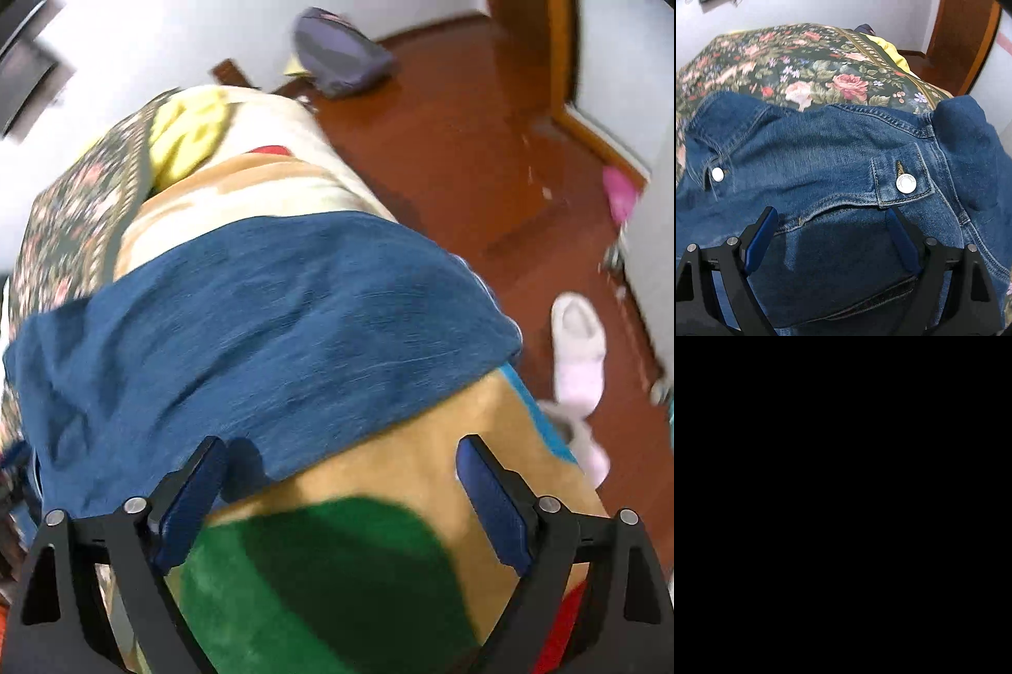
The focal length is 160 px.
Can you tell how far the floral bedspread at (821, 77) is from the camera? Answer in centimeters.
The camera is 20.1 cm from the floral bedspread at (821, 77).
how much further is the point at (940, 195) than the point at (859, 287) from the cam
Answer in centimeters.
2.4 cm behind.
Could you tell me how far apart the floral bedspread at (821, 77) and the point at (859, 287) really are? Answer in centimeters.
Approximately 24.7 cm.
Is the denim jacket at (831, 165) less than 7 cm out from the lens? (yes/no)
No.
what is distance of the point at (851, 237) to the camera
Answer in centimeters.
It's about 11.2 cm away.
